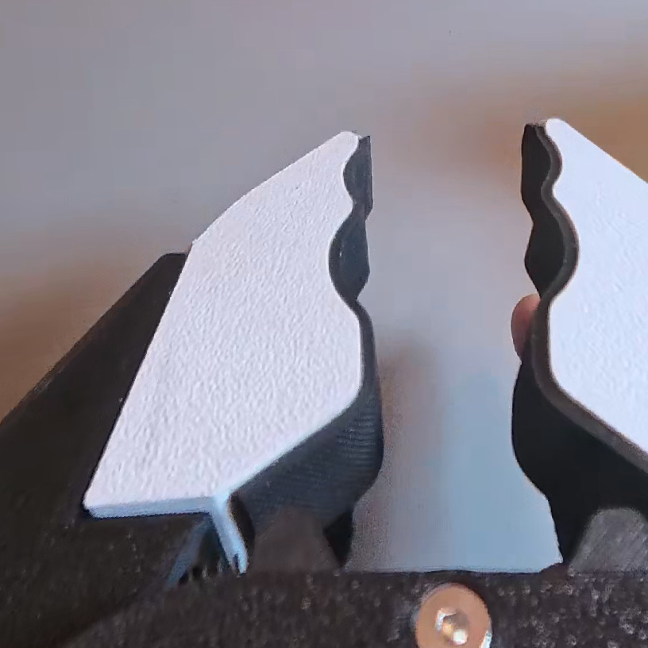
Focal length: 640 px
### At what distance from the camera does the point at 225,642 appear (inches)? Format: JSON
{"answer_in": 2.3}

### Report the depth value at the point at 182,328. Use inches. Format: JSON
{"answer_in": 3.5}

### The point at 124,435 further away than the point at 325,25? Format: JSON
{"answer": false}

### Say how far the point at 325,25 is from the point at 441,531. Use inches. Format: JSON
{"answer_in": 7.0}

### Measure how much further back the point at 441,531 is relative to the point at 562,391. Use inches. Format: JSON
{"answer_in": 3.6}

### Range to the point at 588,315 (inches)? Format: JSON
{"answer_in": 3.1}

